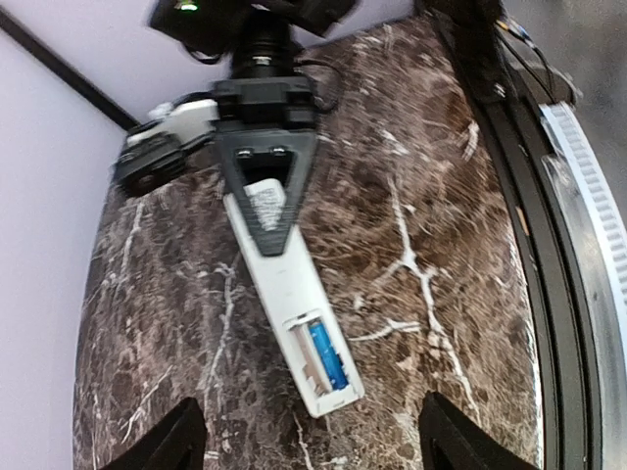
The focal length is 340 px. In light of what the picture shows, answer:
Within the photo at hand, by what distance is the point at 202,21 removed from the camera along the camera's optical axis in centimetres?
19.5

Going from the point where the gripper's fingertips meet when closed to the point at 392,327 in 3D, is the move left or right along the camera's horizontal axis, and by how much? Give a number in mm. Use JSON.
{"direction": "right", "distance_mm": 82}

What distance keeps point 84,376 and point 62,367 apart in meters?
0.076

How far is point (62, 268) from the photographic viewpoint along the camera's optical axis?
1.813ft

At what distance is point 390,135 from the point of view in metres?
0.396

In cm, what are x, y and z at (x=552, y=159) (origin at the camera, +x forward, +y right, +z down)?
(28.9, 26.7, -8.4)

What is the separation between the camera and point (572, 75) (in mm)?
306

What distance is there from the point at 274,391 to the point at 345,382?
17.8cm

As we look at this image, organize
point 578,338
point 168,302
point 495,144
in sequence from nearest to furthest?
1. point 578,338
2. point 495,144
3. point 168,302

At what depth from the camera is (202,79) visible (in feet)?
2.256

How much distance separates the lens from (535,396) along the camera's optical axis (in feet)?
0.738

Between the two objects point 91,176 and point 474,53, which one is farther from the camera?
point 91,176

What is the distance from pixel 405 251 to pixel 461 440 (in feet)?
0.918

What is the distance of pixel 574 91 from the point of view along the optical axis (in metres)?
0.299

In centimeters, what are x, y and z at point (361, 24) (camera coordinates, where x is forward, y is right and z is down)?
(52.7, 10.2, -38.7)

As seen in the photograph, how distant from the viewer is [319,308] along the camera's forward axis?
0.643 ft

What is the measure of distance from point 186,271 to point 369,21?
532 millimetres

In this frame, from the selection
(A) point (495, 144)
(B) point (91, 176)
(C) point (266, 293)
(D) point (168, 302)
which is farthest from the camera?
(B) point (91, 176)

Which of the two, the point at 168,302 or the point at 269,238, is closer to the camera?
the point at 269,238

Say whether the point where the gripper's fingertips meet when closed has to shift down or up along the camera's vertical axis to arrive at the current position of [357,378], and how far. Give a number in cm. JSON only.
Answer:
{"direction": "down", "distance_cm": 3.0}

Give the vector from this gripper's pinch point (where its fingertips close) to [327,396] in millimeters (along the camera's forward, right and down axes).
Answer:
(89, 11, 39)

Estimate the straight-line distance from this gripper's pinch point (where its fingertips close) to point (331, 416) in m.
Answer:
0.241

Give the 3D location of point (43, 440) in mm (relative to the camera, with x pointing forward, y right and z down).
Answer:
(405, -481, 374)

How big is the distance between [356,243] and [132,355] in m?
0.368

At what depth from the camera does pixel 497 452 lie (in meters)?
0.055

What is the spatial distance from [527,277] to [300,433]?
27.1cm

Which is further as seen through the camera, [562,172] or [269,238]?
[562,172]
